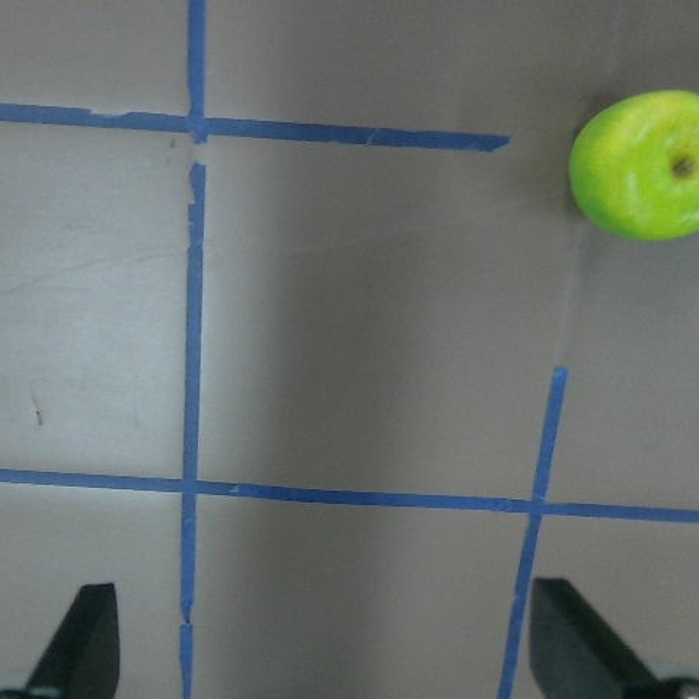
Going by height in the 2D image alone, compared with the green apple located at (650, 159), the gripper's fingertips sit lower.
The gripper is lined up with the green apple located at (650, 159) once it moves 18.7cm right and 13.6cm up.
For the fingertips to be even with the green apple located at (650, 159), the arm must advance 21.3cm.
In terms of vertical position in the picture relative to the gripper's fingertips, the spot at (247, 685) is further down.
